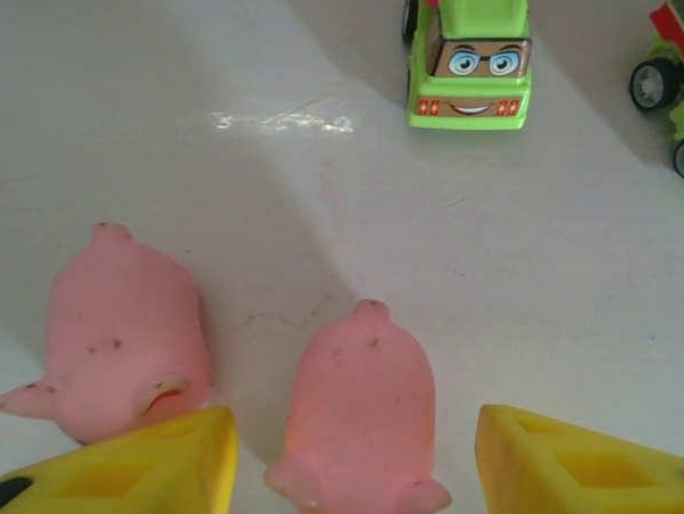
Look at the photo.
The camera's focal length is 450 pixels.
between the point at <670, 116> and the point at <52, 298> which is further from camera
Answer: The point at <670, 116>
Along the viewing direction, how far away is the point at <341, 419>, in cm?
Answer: Around 8.1 cm
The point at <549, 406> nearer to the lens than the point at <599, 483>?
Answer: No
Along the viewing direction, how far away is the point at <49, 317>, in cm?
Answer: Around 9.0 cm
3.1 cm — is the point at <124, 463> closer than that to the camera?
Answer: No
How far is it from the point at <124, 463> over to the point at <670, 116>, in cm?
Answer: Around 14.4 cm
